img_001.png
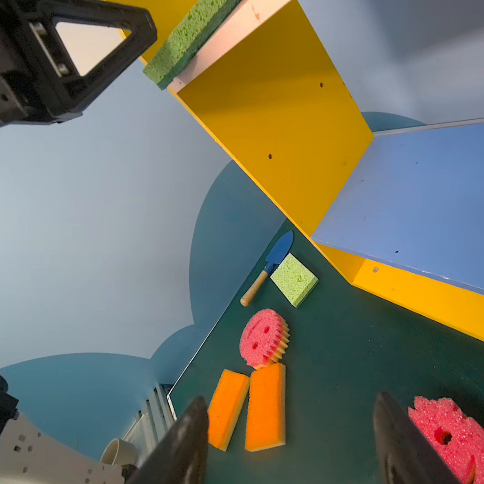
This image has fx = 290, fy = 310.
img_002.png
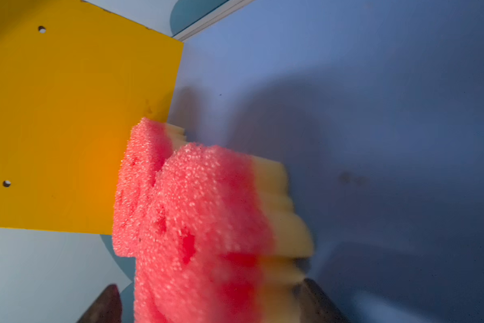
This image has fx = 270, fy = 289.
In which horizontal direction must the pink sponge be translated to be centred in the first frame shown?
left
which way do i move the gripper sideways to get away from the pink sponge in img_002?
right
